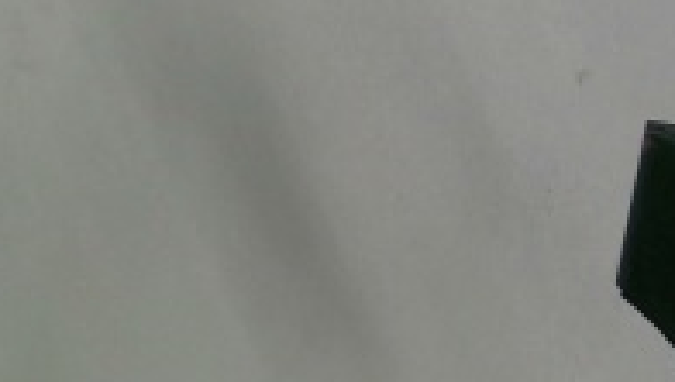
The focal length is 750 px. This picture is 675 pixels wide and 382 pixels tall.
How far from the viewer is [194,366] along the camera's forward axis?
0.549 ft

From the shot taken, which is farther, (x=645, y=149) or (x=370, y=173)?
(x=370, y=173)

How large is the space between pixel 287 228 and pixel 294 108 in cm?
2.6

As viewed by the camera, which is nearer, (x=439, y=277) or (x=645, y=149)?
(x=645, y=149)

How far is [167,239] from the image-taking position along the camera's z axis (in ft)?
0.527

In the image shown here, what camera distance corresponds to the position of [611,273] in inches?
6.38

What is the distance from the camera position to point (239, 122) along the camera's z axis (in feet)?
0.509

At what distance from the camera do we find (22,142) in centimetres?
15.6

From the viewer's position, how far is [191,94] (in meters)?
0.154

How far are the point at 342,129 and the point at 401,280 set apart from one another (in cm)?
3.4

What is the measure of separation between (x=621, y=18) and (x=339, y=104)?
56 mm

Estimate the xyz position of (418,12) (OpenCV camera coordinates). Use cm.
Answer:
(1.6, -3.6, 15.0)

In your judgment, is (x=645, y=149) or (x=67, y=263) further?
(x=67, y=263)

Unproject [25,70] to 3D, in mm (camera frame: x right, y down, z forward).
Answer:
(-67, -26, 152)

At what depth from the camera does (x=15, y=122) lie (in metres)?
0.155

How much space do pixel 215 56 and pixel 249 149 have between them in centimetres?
2.1

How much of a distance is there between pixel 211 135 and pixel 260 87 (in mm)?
14

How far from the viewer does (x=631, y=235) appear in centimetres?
10.2

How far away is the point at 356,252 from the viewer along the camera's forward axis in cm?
16.1

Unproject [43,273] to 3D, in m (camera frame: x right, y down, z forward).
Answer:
(-0.066, 0.019, 0.163)
